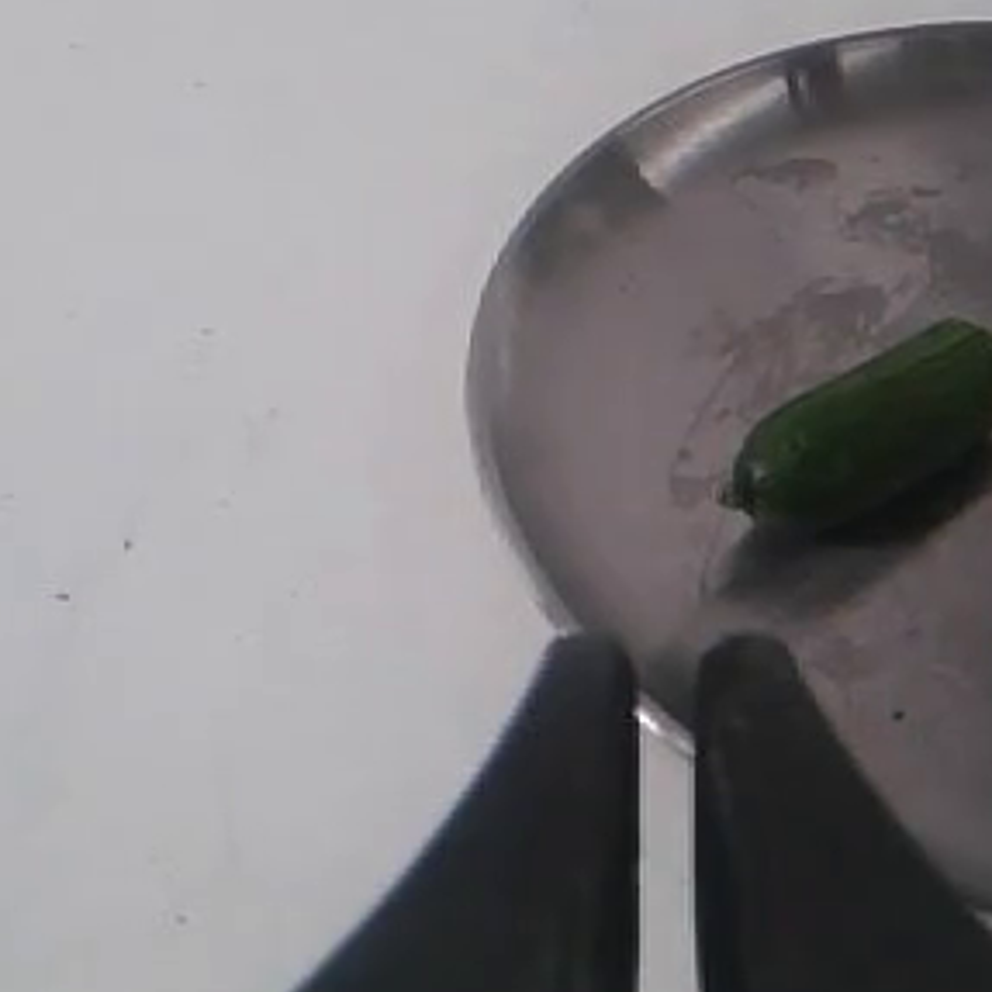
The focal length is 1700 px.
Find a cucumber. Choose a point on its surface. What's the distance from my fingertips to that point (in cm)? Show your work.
Where the fingertips would meet: pixel (668, 756), depth ≈ 12.0 cm
Cucumber: pixel (900, 416), depth ≈ 31.9 cm
Forward = object depth − fingertip depth = 31.9 − 12.0 = 19.9 cm
Right of the fingertips ≈ 4.6 cm
Down from the fingertips ≈ -1.0 cm
Straight-line distance = √(forward² + right² + down²) = √(19.9² + 4.6² + (-1.0)²) = 20.4 cm
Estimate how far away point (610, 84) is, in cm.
44.6
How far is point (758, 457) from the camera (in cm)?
31.4
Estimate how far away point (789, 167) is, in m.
0.41
